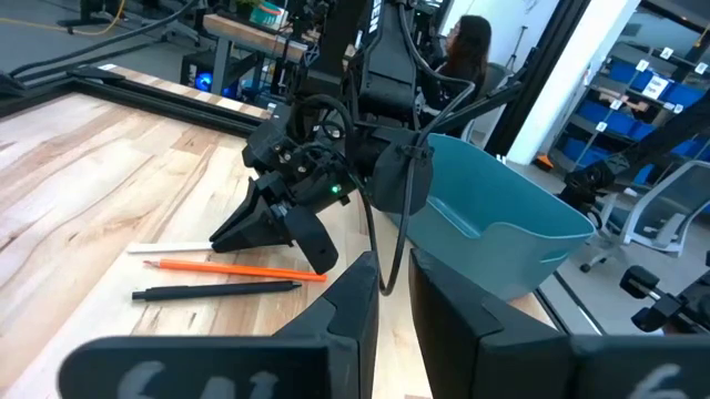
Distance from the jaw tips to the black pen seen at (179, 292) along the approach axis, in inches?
approx. 6.5 inches
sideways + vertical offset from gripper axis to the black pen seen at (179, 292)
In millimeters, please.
165 millimeters to the left; 121 millimeters down
